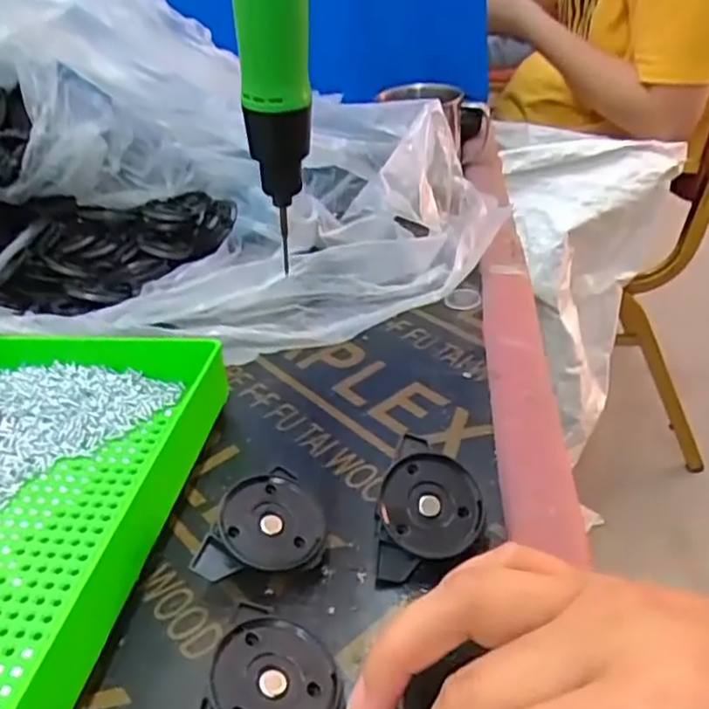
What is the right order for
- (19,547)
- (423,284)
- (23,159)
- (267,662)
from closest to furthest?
1. (267,662)
2. (19,547)
3. (423,284)
4. (23,159)

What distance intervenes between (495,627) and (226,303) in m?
0.30

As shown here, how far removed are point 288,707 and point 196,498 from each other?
0.401ft

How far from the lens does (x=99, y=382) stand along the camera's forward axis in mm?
366

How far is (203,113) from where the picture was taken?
1.710 ft

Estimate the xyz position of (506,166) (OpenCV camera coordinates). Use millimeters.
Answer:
(171, -212, 778)

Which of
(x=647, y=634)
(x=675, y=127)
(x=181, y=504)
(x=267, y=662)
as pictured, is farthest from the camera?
(x=675, y=127)

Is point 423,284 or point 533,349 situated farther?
point 423,284

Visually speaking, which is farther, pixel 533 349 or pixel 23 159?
pixel 23 159

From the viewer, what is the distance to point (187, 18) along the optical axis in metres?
0.50

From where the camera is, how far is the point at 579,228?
2.537 feet

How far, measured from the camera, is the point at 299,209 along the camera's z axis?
52.0 cm

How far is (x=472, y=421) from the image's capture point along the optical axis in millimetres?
345

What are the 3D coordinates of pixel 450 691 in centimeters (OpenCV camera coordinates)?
(2.4, 8.6, 17.6)

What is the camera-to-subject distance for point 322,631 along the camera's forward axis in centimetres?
25.8

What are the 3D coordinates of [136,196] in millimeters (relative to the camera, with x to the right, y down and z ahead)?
(-178, -130, 566)

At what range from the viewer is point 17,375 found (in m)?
0.37

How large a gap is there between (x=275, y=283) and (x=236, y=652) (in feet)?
0.84

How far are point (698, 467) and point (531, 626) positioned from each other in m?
1.23

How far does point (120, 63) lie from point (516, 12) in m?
0.70

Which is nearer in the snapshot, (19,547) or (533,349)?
(19,547)

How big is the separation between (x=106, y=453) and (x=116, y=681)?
0.371 ft

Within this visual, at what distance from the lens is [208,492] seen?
0.32 m
